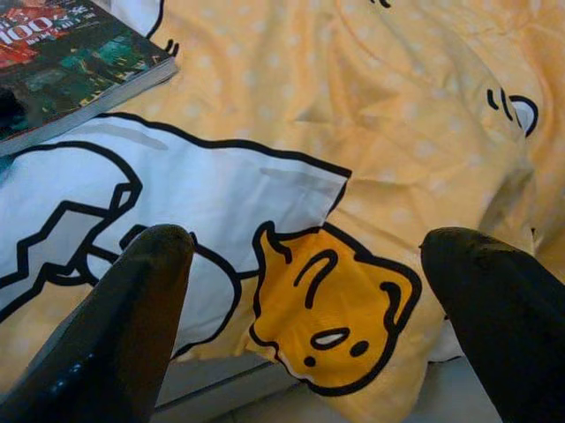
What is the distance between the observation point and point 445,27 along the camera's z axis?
0.984ft

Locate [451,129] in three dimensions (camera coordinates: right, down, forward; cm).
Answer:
(10.8, -5.0, 22.6)

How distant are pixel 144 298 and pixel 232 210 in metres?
0.17

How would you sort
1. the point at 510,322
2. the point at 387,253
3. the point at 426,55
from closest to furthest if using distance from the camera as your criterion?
the point at 510,322
the point at 387,253
the point at 426,55

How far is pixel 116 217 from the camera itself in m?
0.22

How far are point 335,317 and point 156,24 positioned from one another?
0.27 metres

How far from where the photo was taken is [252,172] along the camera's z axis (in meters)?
0.24

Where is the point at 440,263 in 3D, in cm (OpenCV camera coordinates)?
(4.2, 1.5, 9.5)

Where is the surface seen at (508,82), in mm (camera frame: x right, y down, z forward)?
(203, -113, 318)

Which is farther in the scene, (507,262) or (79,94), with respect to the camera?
(79,94)

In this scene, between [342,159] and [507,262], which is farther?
[342,159]

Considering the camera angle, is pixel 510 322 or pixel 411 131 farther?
pixel 411 131

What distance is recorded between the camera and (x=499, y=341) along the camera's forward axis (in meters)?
0.07

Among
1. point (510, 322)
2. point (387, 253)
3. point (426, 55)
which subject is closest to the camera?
point (510, 322)

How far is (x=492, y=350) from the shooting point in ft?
0.24

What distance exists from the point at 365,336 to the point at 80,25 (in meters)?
0.32

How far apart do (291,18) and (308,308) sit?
21.3 cm

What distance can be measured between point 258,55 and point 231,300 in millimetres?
178

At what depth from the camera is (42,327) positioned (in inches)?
8.43

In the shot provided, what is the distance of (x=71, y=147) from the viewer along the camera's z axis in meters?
0.23

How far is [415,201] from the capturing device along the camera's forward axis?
218 mm

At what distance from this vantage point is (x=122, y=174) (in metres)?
0.23
